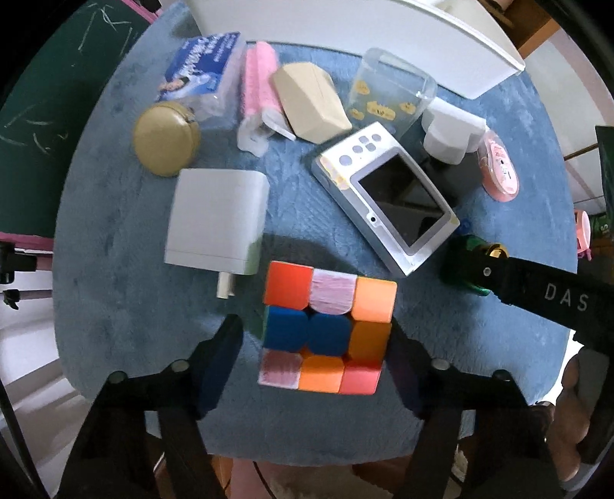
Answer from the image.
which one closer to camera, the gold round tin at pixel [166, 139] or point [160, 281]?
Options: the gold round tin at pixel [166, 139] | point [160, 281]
the gold round tin at pixel [166, 139]
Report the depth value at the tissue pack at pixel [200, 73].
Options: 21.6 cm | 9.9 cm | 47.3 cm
9.9 cm
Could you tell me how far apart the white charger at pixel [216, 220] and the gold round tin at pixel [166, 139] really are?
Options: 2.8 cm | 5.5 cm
5.5 cm
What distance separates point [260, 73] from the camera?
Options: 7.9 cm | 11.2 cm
11.2 cm
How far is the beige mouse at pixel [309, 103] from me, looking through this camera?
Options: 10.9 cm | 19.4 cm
10.9 cm
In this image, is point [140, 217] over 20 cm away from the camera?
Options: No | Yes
No
